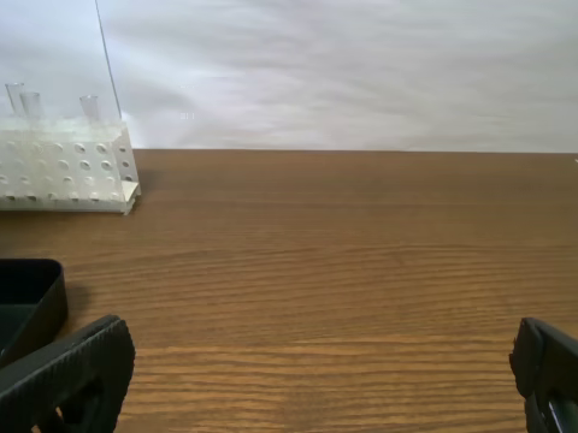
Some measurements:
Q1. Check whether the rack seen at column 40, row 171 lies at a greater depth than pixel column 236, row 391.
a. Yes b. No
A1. a

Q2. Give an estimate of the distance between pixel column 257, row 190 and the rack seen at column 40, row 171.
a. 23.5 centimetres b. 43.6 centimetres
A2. a

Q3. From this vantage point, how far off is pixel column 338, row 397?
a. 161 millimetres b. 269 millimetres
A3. b

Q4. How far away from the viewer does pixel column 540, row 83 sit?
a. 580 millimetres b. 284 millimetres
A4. a

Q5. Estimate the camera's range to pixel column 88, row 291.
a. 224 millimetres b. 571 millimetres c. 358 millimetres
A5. c

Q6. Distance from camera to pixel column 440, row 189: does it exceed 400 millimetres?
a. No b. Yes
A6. b

